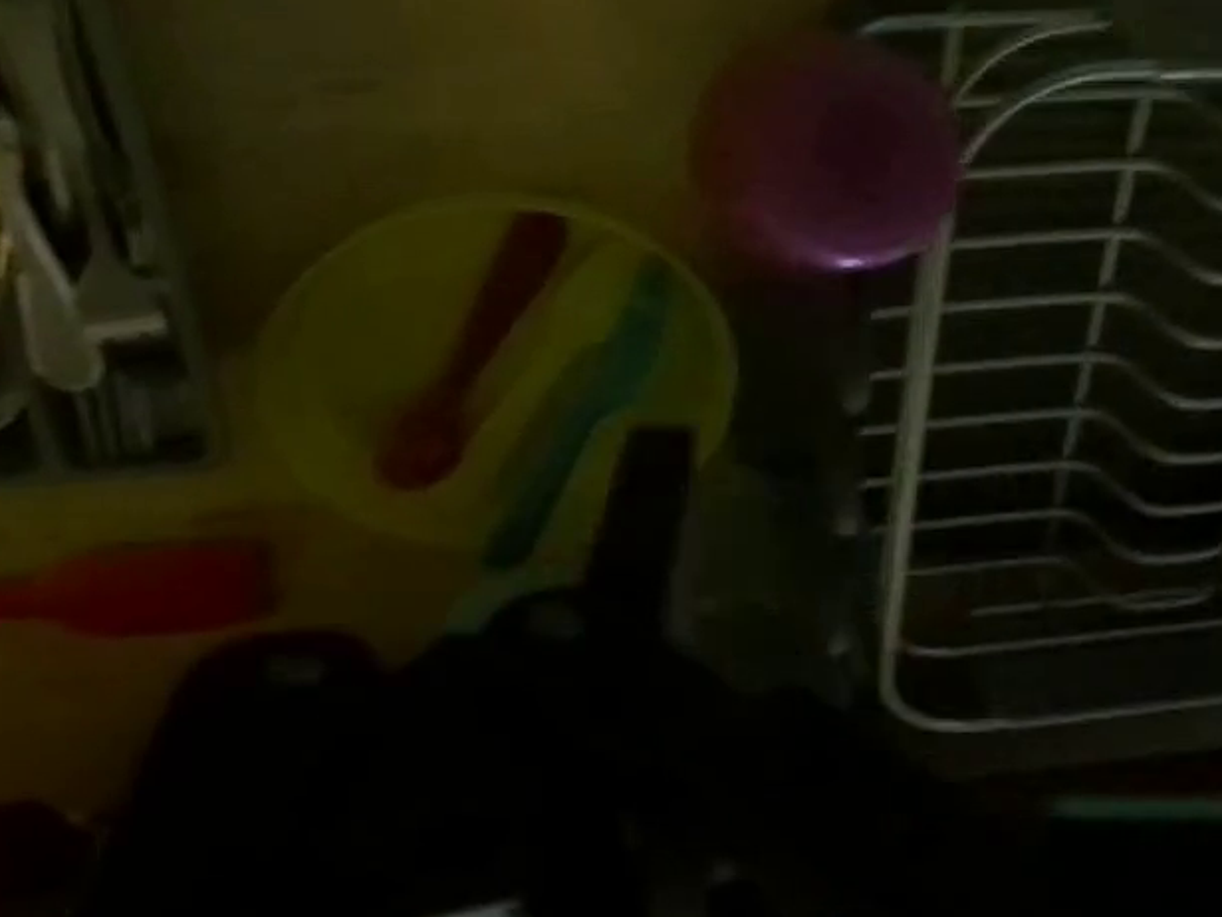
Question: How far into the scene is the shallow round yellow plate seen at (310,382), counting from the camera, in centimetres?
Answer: 57.3 cm

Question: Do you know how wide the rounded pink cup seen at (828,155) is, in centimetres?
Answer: 7.6 cm

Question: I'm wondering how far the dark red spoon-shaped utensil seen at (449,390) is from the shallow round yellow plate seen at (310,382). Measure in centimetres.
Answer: 5.3 cm

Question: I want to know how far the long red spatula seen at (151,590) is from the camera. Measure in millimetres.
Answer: 630 mm

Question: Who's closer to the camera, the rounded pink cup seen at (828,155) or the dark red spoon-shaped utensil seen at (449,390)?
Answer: The rounded pink cup

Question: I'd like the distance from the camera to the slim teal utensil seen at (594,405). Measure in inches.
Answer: 23.5 in

